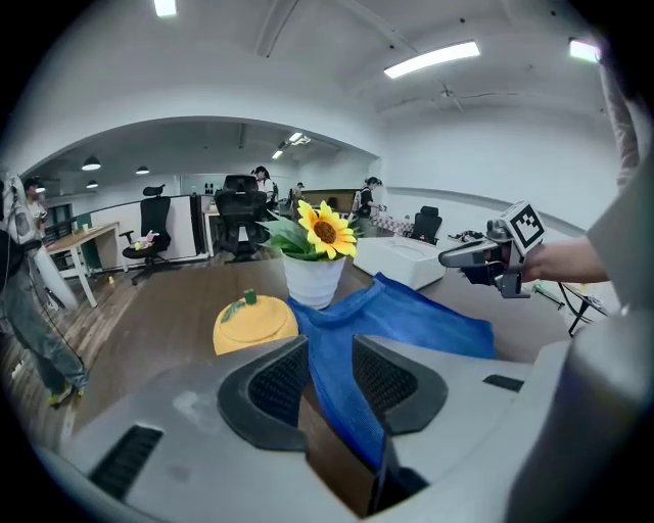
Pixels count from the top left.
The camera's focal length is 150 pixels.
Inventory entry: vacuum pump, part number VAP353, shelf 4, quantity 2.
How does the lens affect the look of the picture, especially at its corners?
It is a wide fisheye-style view, with curved lines and dark corners.
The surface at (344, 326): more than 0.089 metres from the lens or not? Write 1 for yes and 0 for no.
1
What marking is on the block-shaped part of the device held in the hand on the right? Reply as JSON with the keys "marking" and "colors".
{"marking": "square fiducial-style pattern", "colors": ["black", "white"]}
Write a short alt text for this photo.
Wide-angle view from a gripper facing a table with a potted sunflower, a blue cloth and a yellow pumpkin-shaped object in an office-like room.
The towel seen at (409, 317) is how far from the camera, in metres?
0.248
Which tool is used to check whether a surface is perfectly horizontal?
A spirit level
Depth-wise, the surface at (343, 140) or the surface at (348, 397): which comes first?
surface at (348, 397)
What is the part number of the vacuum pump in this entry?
VAP353
